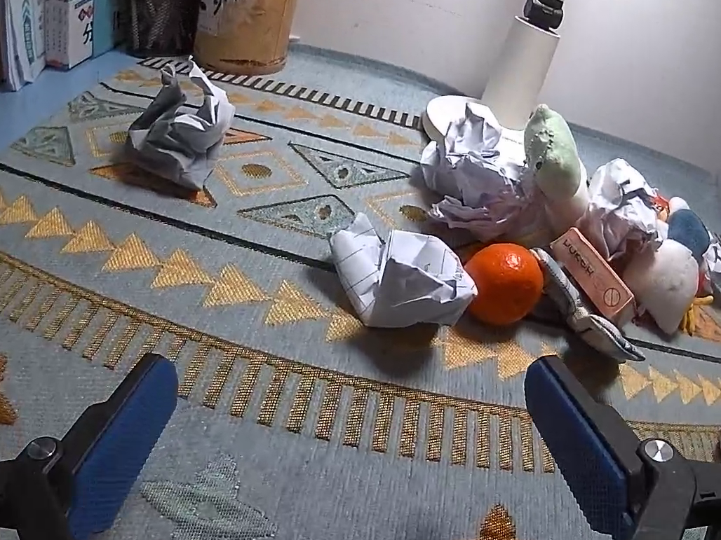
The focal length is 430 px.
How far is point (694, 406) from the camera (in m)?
0.18
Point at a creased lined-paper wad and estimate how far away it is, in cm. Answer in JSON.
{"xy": [401, 278], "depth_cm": 16.3}
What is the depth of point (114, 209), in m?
0.20
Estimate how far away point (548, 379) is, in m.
0.10
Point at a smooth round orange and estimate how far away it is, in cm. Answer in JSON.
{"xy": [503, 282], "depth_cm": 18.6}
